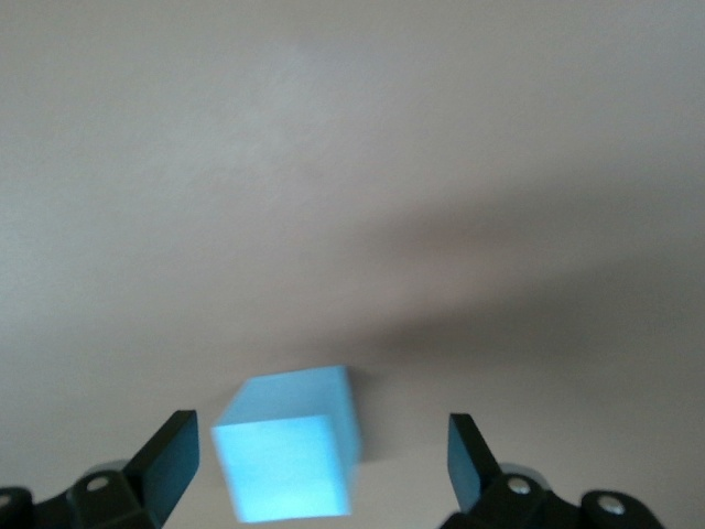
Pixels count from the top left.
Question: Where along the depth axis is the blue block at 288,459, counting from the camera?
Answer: 0.193 m.

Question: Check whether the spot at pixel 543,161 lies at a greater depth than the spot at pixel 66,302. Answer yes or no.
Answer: No.

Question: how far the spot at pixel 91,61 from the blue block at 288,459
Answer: 0.238 m.

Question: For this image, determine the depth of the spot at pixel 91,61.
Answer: 0.236 m.

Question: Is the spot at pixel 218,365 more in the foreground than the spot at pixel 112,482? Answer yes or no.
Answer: No.

